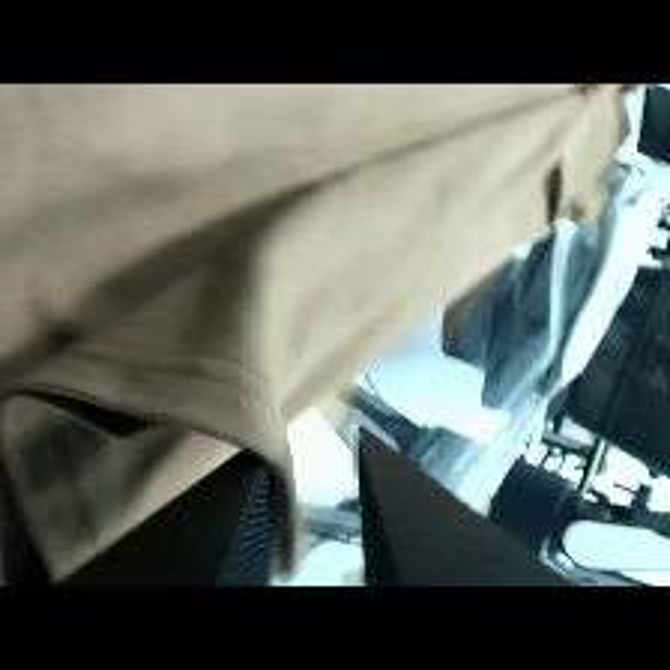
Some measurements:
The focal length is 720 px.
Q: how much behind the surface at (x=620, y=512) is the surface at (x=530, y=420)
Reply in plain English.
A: Measured from the camera, the surface at (x=530, y=420) sits behind the surface at (x=620, y=512) by 5.6 inches.
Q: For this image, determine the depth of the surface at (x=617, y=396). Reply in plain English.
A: The surface at (x=617, y=396) sits 66.9 inches from the camera.
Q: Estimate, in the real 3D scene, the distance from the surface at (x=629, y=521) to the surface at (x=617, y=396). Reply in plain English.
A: The distance separating the surface at (x=629, y=521) and the surface at (x=617, y=396) is roughly 39.0 inches.
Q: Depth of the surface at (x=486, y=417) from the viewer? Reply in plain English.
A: Seen from the camera, the surface at (x=486, y=417) lies at a depth of 29.8 inches.
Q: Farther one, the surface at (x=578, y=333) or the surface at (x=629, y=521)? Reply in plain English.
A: Comparing the surface at (x=578, y=333) with the surface at (x=629, y=521), the object at greater depth is the surface at (x=578, y=333).
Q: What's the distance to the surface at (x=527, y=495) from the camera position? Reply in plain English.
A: The z-distance from the camera to the surface at (x=527, y=495) is 32.5 inches.
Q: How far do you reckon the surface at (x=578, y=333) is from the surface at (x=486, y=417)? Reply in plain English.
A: As the crow flies, the surface at (x=578, y=333) to the surface at (x=486, y=417) is 12.7 inches.
